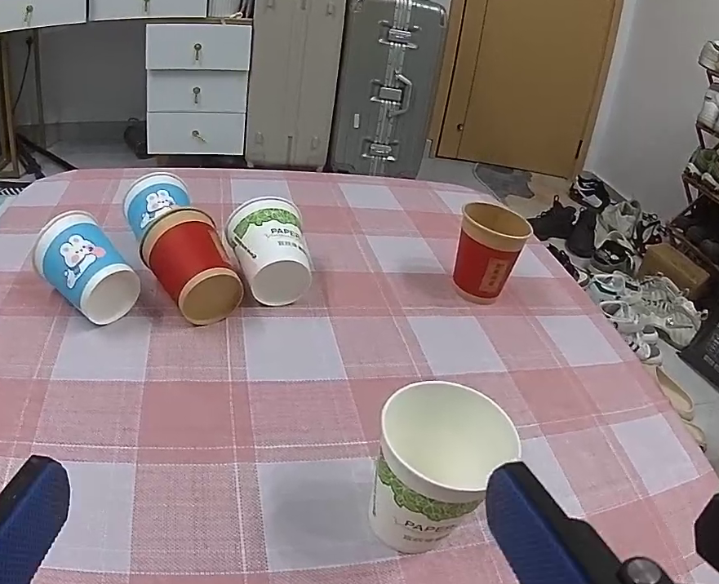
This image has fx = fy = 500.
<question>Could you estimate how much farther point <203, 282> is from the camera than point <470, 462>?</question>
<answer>Around 10.7cm deeper.</answer>
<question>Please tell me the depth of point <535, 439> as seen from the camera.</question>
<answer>That's 36.8cm.</answer>
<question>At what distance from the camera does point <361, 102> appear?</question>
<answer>Roughly 170.4cm from the viewpoint.</answer>
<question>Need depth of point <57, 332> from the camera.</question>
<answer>I'd say 36.0cm.</answer>
